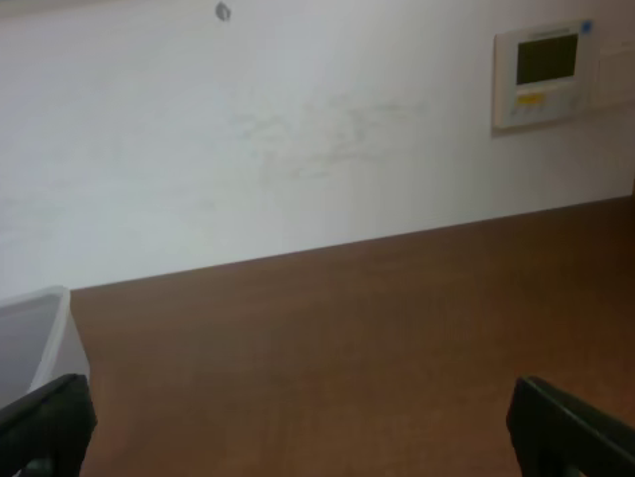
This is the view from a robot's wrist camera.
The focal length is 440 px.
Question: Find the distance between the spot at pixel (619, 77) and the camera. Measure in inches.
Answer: 24.0 inches

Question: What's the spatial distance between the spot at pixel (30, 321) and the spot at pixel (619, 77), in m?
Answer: 0.786 meters

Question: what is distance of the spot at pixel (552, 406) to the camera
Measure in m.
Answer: 0.081 meters

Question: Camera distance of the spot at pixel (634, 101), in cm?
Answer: 63.0 centimeters

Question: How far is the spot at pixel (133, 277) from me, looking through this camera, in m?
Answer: 0.651 meters

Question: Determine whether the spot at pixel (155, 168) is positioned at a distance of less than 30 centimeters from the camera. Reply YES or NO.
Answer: NO

